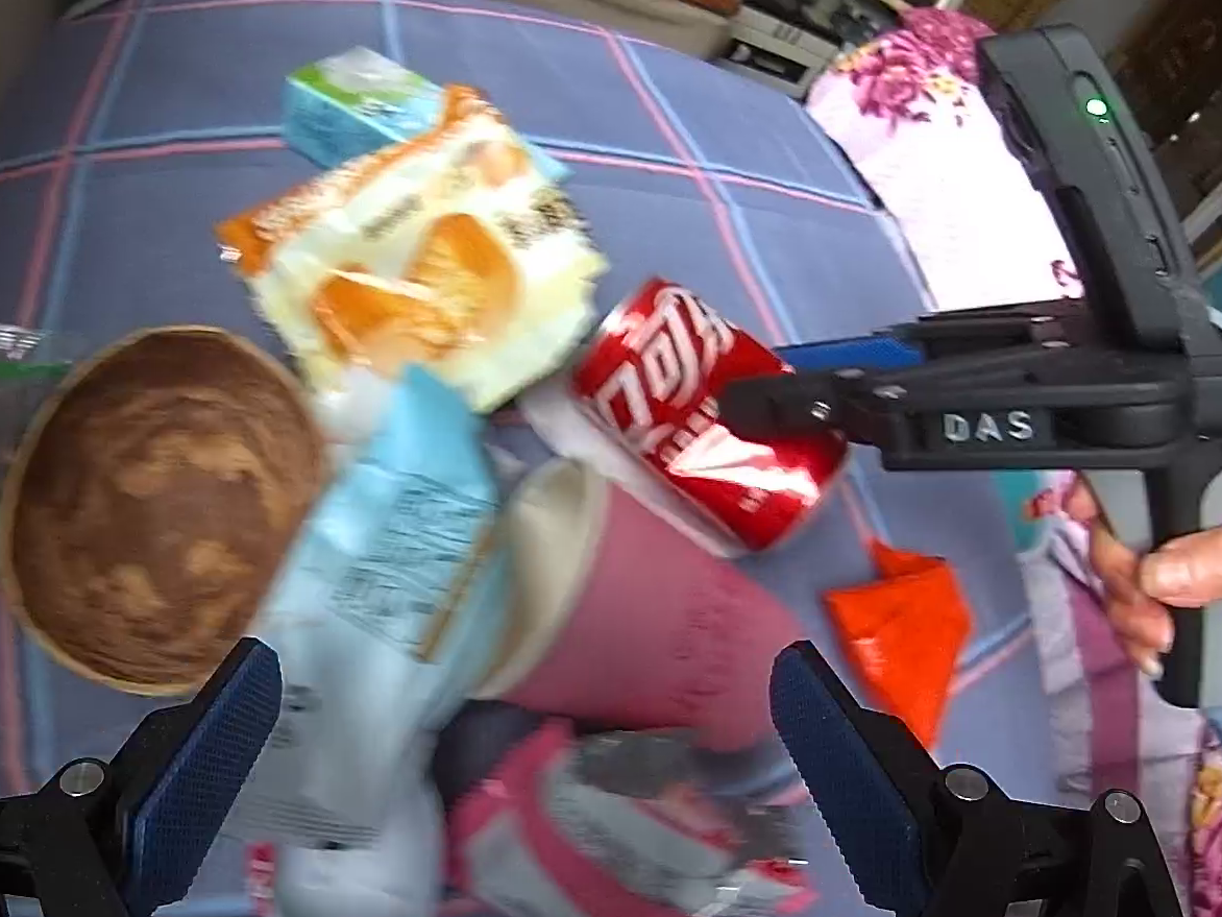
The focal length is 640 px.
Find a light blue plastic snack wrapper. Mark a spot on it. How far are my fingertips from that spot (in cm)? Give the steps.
Where the fingertips would meet: pixel (519, 644), depth ≈ 13.1 cm
Light blue plastic snack wrapper: pixel (380, 614), depth ≈ 14.1 cm
Forward = object depth - fingertip depth = 14.1 - 13.1 = 1.0 cm
Right of the fingertips ≈ -3.2 cm
Down from the fingertips ≈ -0.3 cm
Distance = √(forward² + right² + down²) = √(1.0² + (-3.2)² + (-0.3)²) = 3.4 cm
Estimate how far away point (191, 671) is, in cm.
14.9
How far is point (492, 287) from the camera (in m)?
0.192
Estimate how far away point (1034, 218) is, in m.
0.462
